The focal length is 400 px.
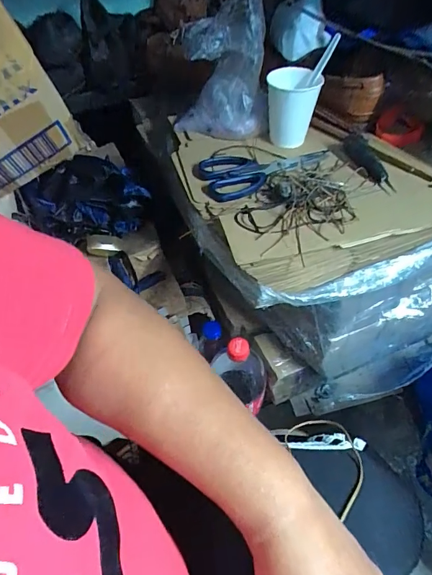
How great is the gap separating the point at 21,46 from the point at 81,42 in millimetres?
487

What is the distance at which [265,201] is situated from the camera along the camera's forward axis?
49.1 centimetres

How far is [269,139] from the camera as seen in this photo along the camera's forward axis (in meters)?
0.599

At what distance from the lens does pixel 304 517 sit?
0.796ft

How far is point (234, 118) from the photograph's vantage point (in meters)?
0.581

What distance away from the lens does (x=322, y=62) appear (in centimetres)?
52.5

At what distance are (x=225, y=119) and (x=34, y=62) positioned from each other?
26.9 cm

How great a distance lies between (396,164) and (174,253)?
0.355 metres

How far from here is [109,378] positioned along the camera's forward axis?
25.4cm

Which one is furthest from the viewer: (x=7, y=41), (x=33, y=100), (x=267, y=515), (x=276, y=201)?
(x=276, y=201)

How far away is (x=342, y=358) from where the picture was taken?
59.4cm

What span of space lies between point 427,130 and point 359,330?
28.3cm

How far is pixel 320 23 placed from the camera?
0.551 metres

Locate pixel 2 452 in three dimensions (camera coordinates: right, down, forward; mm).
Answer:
(-81, 63, 152)

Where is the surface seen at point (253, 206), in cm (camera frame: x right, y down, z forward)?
(4.6, -10.0, 49.1)

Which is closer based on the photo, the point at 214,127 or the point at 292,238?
the point at 292,238

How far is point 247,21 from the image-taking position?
0.512 m

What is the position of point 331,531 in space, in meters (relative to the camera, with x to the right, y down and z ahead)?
(0.072, 0.152, 0.248)

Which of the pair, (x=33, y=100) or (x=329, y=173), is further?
(x=329, y=173)

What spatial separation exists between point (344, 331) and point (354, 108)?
314mm

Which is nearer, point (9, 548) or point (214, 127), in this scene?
point (9, 548)

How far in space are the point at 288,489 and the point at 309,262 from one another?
0.261 m

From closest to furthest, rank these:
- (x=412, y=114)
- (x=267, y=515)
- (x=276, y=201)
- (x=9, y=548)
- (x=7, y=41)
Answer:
(x=9, y=548), (x=267, y=515), (x=7, y=41), (x=276, y=201), (x=412, y=114)
